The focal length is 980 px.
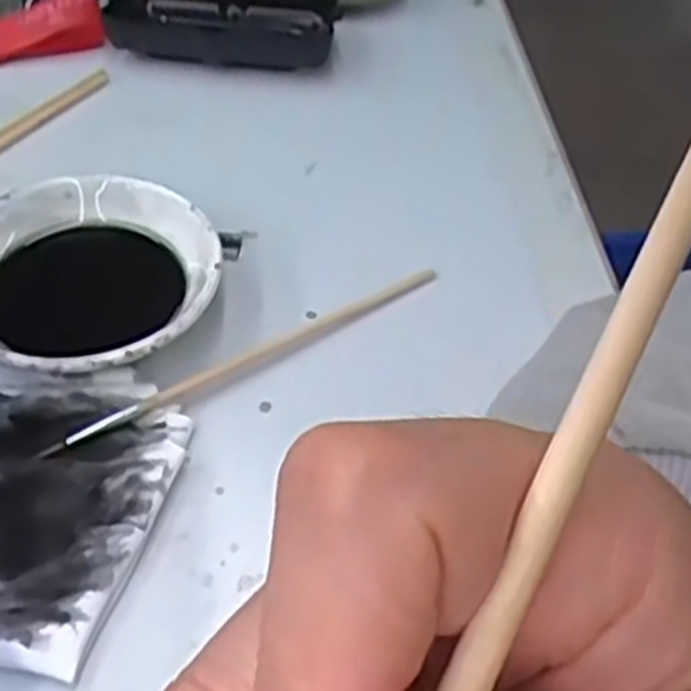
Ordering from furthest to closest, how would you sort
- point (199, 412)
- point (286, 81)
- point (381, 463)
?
1. point (286, 81)
2. point (199, 412)
3. point (381, 463)

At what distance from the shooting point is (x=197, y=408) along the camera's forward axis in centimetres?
32.4

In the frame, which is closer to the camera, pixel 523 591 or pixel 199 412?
pixel 523 591

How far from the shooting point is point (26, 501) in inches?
11.36

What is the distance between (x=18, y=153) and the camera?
1.381ft

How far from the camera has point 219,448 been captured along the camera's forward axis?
318mm

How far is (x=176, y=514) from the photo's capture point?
302 mm

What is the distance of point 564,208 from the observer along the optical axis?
0.41m

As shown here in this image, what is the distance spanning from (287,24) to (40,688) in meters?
0.32

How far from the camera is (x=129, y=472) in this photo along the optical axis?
0.30 meters

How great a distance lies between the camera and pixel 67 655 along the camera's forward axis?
0.26 m

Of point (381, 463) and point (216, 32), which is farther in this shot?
point (216, 32)

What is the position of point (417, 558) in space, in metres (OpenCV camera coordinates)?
(0.007, 0.020, 0.092)

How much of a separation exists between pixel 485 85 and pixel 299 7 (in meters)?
0.10

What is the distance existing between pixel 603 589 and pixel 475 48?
406mm

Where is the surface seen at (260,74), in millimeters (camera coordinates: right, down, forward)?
(-40, -130, 460)

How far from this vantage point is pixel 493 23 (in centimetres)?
48.9

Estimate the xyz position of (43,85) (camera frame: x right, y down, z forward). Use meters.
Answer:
(-0.142, -0.122, 0.448)

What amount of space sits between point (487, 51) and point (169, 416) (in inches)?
10.35

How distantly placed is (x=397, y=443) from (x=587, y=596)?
30 mm

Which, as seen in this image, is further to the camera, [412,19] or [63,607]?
[412,19]

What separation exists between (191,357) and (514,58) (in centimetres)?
23.4

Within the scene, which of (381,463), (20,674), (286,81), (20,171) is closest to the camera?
(381,463)
